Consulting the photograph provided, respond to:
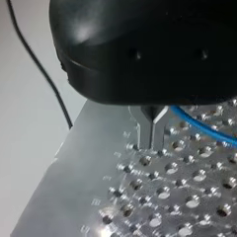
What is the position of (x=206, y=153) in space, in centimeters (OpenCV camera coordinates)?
(6.6, 2.6, 22.1)

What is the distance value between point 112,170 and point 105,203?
1.00 inches

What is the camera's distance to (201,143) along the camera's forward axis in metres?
0.22

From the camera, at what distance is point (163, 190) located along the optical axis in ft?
0.68

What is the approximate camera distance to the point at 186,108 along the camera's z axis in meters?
0.24

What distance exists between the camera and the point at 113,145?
0.24 meters

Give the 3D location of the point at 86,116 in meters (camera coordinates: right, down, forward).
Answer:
(-0.028, -0.002, 0.261)

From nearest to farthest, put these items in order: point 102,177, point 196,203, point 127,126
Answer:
point 196,203, point 102,177, point 127,126

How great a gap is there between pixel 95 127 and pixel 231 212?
0.407 feet

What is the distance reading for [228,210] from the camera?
0.627ft

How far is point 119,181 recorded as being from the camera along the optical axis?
21.9cm

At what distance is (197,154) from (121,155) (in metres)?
0.06

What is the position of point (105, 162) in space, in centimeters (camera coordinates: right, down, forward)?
(-1.0, 3.4, 23.1)

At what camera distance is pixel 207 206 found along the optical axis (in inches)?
7.65

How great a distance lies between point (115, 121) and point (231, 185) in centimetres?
10.3

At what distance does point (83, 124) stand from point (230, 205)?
0.433 ft

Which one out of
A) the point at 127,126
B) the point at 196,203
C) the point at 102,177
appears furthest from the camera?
the point at 127,126

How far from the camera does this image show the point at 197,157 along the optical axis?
8.55 inches

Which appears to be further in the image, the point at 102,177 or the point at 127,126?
the point at 127,126

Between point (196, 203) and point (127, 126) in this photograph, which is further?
point (127, 126)

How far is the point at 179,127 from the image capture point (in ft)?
0.77

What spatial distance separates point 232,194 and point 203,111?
7.2 centimetres
